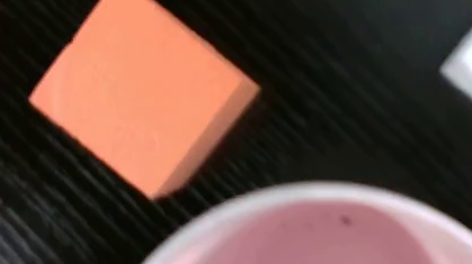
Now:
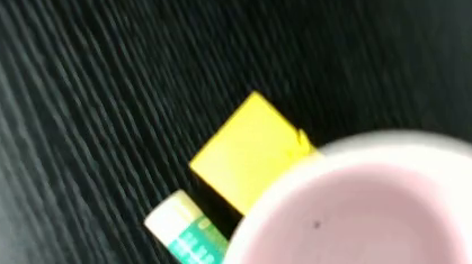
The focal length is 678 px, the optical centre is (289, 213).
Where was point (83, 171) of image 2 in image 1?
out of view
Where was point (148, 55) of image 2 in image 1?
out of view
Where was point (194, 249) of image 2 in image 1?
out of view
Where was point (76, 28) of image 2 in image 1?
out of view
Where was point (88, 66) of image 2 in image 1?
out of view
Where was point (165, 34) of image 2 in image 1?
out of view
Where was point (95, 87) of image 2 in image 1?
out of view
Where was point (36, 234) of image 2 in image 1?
out of view
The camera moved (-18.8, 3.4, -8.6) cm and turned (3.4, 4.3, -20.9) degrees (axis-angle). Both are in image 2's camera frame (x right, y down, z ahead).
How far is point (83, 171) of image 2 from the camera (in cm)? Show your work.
Match in image 1: out of view, so can't triangulate
Depth by eye: about 29.1 cm
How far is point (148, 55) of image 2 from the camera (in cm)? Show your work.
Match in image 1: out of view, so can't triangulate
Depth by eye: about 28.5 cm
